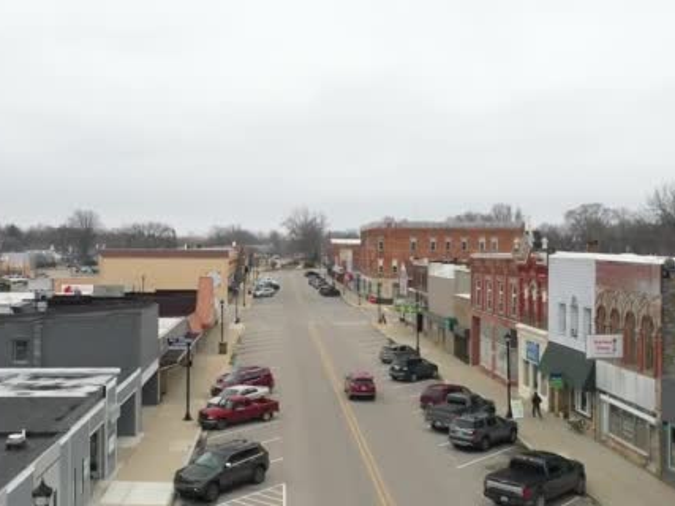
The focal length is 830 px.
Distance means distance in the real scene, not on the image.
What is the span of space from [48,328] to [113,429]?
22.2 feet

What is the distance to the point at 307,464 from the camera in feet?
92.8

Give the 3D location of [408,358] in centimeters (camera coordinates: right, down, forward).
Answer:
(413, 612, 4849)

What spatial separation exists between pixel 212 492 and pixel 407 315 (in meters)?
55.1

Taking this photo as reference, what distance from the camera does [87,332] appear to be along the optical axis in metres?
31.8

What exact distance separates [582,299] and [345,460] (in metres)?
12.2

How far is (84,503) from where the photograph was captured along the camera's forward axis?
22.3m

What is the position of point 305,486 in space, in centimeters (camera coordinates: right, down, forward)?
(-98, 719, 2556)

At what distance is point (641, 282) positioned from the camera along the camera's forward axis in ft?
92.7

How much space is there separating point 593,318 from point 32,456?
74.4 ft

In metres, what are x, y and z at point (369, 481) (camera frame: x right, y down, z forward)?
(0.99, 7.18, 26.13)

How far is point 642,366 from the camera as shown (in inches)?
1112

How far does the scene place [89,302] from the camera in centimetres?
4591

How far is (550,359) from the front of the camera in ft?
120

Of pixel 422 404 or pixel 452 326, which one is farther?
pixel 452 326

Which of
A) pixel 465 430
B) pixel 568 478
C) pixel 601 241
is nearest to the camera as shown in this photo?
pixel 568 478

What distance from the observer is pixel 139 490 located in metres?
24.6

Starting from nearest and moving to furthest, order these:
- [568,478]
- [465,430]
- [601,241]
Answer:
[568,478], [465,430], [601,241]

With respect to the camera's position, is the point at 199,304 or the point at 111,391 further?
the point at 199,304

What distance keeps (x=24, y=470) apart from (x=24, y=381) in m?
12.1

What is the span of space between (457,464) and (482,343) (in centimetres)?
2306

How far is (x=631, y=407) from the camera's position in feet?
95.4

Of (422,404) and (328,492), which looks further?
(422,404)
